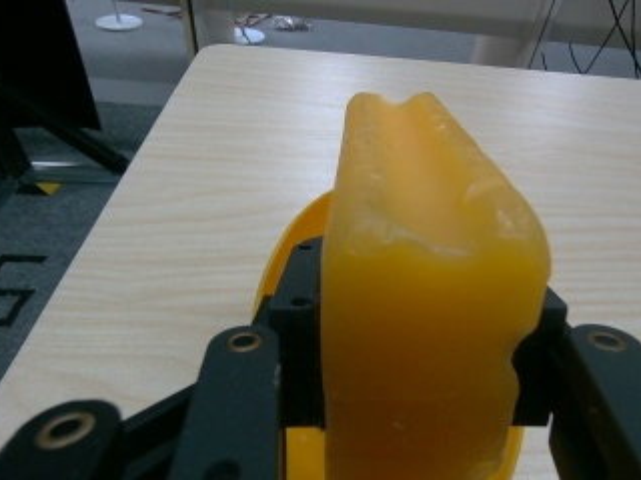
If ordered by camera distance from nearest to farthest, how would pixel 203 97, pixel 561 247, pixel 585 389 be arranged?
pixel 585 389
pixel 561 247
pixel 203 97

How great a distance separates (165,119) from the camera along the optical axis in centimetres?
31.1

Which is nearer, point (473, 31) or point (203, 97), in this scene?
point (203, 97)

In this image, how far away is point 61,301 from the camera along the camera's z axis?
0.196 m

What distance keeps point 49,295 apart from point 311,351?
1071mm

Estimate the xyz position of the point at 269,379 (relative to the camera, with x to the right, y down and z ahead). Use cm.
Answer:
(-0.7, 2.0, 6.3)

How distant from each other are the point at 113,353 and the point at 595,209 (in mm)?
271

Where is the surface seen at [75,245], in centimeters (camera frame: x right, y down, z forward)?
(-57.8, 1.2, 108.7)

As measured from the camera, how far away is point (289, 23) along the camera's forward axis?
232.4 centimetres

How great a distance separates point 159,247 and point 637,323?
0.233 m

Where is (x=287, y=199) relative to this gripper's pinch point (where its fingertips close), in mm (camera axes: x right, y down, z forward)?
(-39, -31, 141)

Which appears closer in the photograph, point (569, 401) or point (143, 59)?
point (569, 401)

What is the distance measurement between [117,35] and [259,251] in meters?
2.237

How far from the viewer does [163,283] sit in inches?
8.03

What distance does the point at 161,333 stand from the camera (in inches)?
7.28

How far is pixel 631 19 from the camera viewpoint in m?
1.336

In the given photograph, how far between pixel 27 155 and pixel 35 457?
1.494 meters

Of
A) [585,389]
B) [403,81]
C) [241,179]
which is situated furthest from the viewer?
[403,81]

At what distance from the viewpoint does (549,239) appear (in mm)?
231

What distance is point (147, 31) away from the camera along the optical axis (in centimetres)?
210.5

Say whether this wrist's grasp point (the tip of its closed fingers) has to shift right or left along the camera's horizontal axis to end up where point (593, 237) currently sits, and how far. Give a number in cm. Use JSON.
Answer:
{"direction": "right", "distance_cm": 13.7}

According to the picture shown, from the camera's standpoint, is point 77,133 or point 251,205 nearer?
point 251,205

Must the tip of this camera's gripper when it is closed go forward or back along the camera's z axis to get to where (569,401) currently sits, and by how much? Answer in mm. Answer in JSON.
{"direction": "back", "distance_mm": 46}

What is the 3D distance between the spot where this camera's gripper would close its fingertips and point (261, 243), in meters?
0.125

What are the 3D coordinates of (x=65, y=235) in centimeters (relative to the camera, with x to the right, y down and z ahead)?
(-61.4, -1.2, 111.1)

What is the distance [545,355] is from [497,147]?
25.9 cm

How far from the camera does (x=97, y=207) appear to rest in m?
1.194
